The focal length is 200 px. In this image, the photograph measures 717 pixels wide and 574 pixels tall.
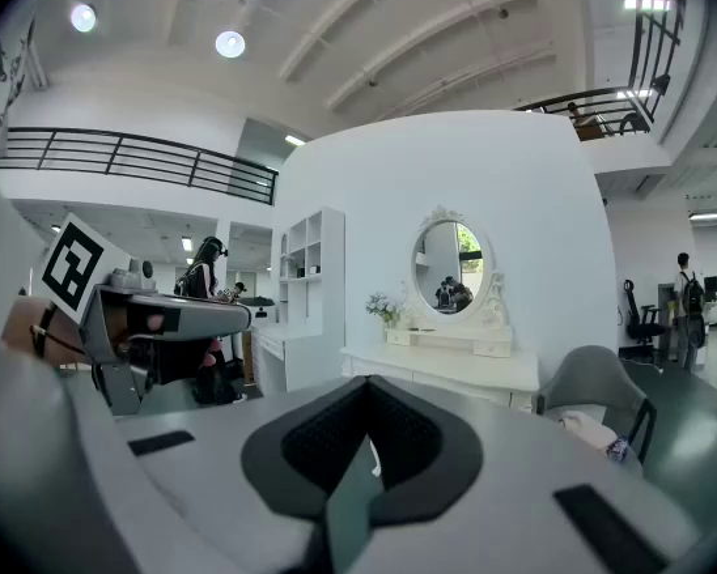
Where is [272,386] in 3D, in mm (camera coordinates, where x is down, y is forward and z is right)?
(955, 1727, -820)

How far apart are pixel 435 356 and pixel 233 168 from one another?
405.7 cm

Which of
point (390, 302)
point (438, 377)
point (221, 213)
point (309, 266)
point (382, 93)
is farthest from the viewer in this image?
point (382, 93)

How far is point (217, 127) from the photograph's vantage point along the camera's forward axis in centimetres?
273.7

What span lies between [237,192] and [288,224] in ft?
4.607

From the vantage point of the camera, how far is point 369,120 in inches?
159.23

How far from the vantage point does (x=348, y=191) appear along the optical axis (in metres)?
1.770

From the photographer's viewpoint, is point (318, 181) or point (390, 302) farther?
point (318, 181)

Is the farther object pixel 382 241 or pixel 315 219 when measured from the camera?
pixel 315 219

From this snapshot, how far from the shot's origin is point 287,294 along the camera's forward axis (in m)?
2.299

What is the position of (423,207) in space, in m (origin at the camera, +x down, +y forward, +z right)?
(-0.531, 1.218, 0.431)

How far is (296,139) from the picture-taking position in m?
3.763

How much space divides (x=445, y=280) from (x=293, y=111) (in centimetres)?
487.2

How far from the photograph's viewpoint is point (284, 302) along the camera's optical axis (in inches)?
91.11

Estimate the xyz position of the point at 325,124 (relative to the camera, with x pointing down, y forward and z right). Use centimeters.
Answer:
(-382.4, 383.2, -82.6)

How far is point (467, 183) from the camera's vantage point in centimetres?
100.8

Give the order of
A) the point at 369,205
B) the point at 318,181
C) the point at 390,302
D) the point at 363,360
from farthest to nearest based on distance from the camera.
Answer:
the point at 318,181
the point at 369,205
the point at 390,302
the point at 363,360

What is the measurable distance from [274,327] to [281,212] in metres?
1.873

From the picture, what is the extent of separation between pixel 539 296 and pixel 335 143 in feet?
8.035

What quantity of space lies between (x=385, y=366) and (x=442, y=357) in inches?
11.22

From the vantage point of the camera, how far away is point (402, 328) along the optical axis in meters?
1.288

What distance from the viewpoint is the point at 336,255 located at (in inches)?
68.82
